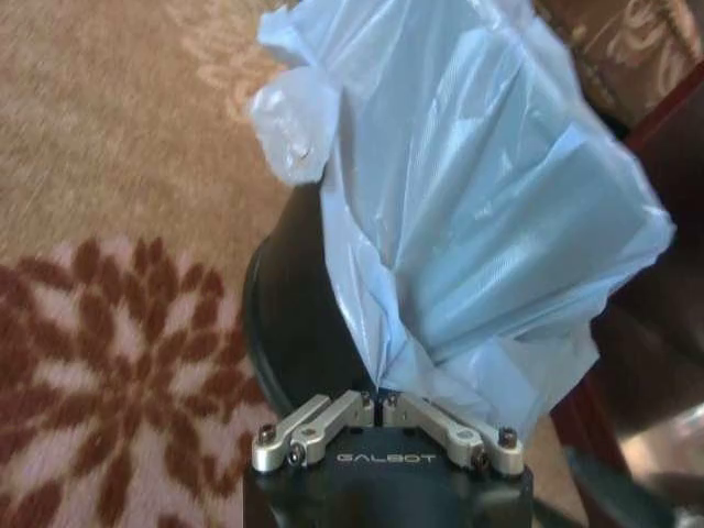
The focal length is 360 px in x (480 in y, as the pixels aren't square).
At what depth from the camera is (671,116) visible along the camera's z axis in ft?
1.770

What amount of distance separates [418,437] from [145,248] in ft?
0.897

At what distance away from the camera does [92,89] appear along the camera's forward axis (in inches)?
13.91

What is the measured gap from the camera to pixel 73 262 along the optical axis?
26.7 centimetres

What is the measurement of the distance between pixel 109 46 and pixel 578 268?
47.8cm

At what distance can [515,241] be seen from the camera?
0.608 feet

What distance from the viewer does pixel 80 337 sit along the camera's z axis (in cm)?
24.5

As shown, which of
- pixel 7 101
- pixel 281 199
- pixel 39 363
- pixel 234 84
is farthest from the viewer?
pixel 234 84

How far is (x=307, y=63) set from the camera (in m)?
0.204

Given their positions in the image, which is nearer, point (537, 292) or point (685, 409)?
point (537, 292)

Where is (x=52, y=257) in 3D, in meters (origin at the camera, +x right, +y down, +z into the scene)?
(-0.223, -0.004, 0.259)

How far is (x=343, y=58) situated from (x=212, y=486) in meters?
0.229

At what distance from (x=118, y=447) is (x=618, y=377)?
0.607 meters

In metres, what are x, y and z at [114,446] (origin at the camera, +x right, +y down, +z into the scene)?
(-0.156, 0.087, 0.227)

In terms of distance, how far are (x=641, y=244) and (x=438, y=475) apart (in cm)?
14.9

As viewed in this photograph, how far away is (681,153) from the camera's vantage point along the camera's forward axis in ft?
1.720

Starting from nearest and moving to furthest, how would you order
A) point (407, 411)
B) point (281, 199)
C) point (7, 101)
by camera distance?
point (407, 411)
point (7, 101)
point (281, 199)

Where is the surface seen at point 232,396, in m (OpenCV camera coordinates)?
(-0.101, 0.079, 0.289)

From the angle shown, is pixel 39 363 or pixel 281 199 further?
pixel 281 199

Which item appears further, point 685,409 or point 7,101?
point 685,409

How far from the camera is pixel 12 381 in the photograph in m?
0.214

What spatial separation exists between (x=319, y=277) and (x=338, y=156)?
89 mm

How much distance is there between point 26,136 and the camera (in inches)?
11.52
